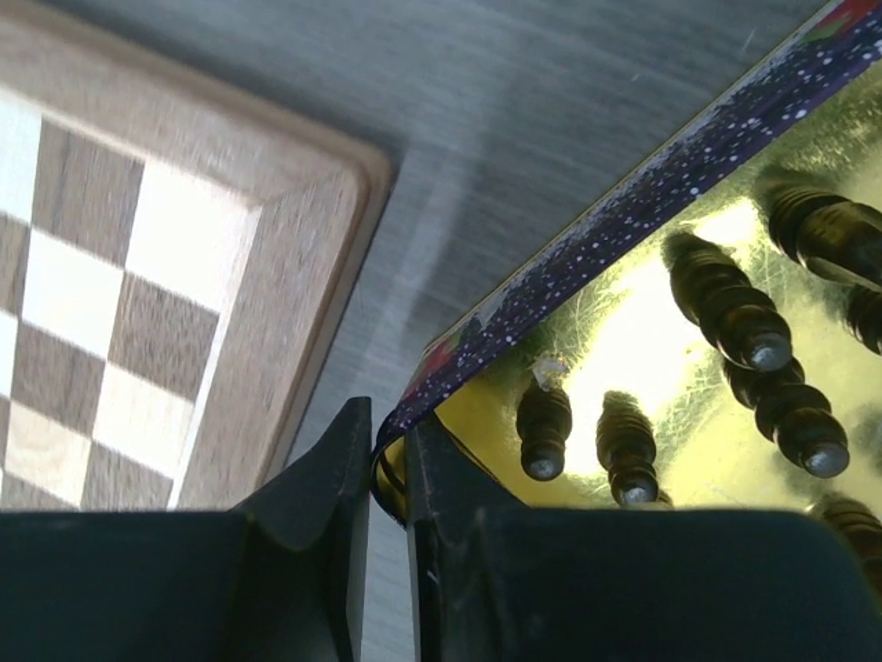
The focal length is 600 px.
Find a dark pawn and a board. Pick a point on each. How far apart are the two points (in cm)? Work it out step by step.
Dark pawn: pixel (797, 421), depth ≈ 12.6 cm
Board: pixel (86, 337), depth ≈ 17.4 cm
Offset in the image plane ≈ 17.7 cm
Depth offset = 17.4 - 12.6 = 4.8 cm
Total distance = √(offset in the image plane² + depth offset²) = √(17.7² + 4.8²) = 18.3 cm
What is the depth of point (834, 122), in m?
0.13
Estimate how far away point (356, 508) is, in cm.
10.2
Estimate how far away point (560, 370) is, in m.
0.16
